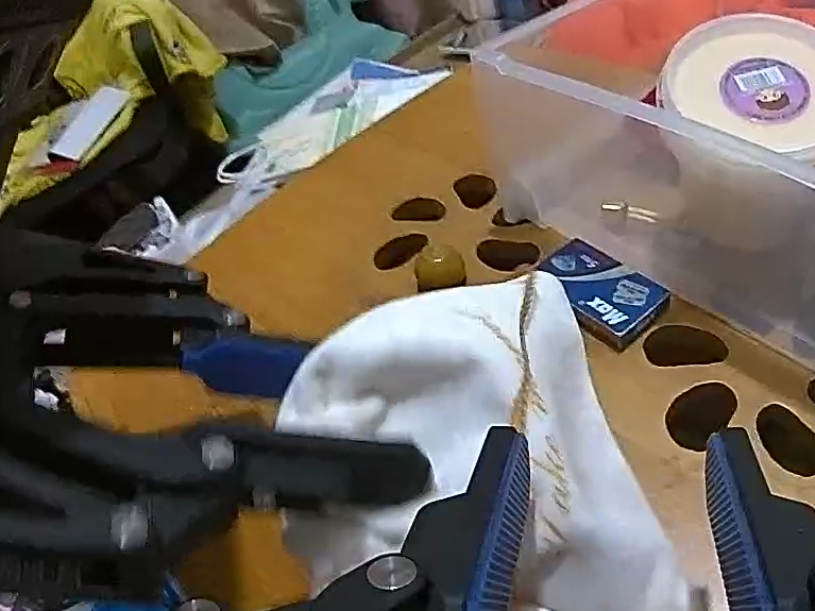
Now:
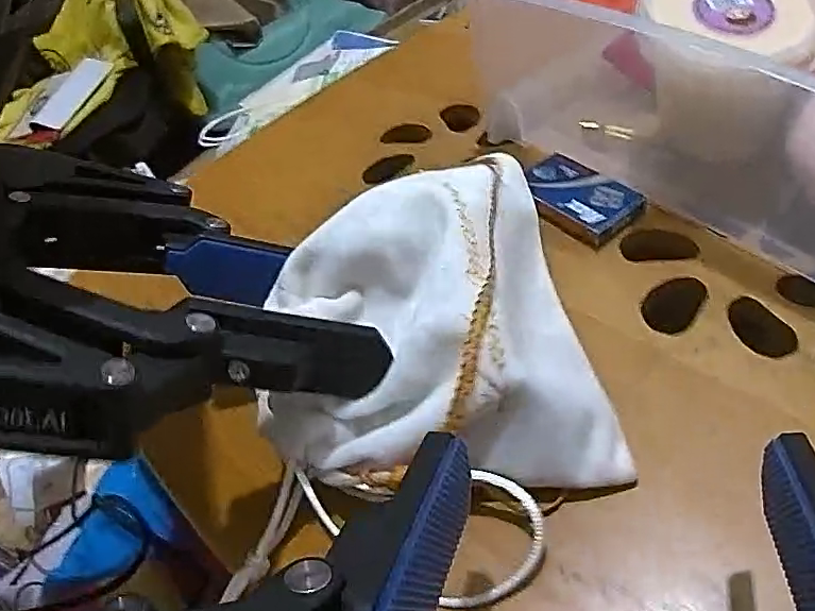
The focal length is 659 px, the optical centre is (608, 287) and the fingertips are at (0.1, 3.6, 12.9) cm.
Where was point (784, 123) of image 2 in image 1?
out of view
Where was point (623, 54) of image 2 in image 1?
[645, 144]
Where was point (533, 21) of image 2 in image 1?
[550, 104]
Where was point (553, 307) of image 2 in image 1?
[607, 443]
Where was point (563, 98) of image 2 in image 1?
[581, 170]
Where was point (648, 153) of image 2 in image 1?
[671, 238]
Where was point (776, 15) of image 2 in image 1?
[809, 96]
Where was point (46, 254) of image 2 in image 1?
[53, 355]
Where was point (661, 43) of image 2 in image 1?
[687, 139]
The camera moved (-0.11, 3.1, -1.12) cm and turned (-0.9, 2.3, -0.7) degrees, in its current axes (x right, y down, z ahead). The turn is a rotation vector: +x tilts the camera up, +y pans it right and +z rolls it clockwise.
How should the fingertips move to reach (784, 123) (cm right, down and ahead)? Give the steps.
Match in image 1: out of view, so can't triangulate
Depth: about 18.1 cm
Right of the camera: about 5.1 cm
Down from the camera: about -4.7 cm
Offset = (right, down, depth) - fingertips = (5.1, -4.7, 18.1) - (0.1, 3.6, 12.9) = (5.0, -8.3, 5.2) cm
Is that point where the fingertips would close? no
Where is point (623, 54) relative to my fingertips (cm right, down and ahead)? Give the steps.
Match in image 1: (645, 144)
Lens distortion: too large to triangulate
Depth: about 20.5 cm
Right of the camera: about 0.5 cm
Down from the camera: about -7.6 cm
Offset = (right, down, depth) - fingertips = (0.5, -7.6, 20.5) - (0.1, 3.6, 12.9) = (0.4, -11.2, 7.6) cm
Is that point where the fingertips would close? no
